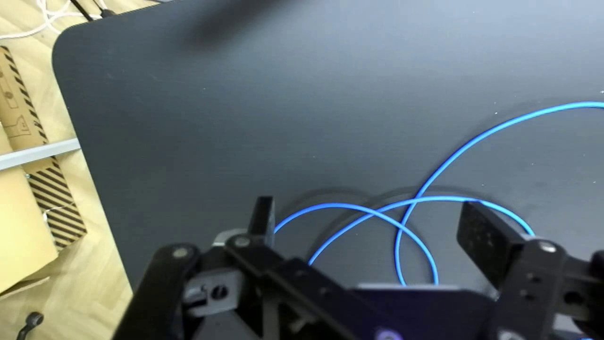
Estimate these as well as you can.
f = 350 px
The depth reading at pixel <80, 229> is 138.4 cm.
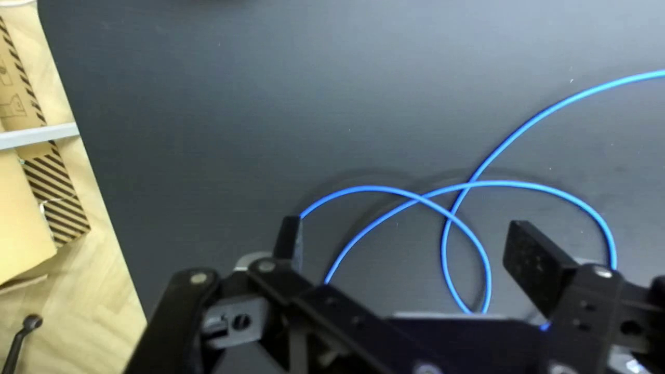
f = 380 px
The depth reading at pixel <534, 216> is 44.8 cm.
